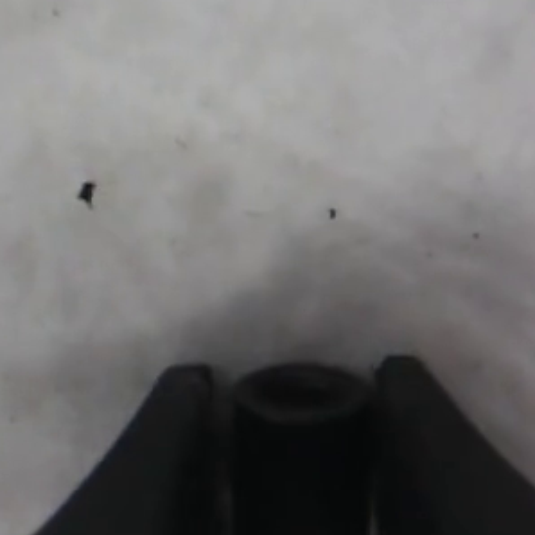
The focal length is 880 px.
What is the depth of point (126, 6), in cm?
10.9
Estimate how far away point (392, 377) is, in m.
0.111
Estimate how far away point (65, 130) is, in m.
0.112
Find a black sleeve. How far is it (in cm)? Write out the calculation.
Pixel: (295, 476)
Edges: (230, 498), (370, 498)
Span in pixels = 370 − 230 = 140 px
True span ≈ 1.7 cm
Depth = focal length × true span / span in pixels = 880 × 1.7 / 140 = 10.7 cm
